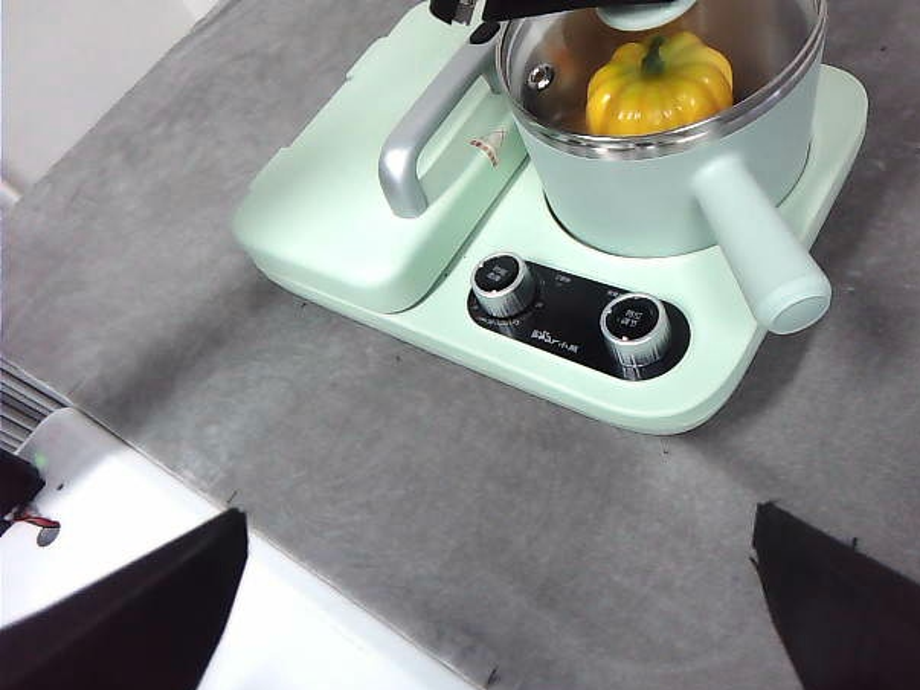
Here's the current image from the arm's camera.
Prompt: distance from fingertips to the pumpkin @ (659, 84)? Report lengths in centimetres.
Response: About 32.0 cm.

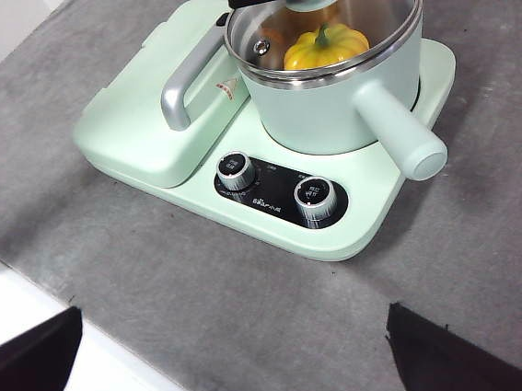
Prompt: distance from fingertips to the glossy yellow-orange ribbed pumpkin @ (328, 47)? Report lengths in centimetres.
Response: About 32.5 cm.

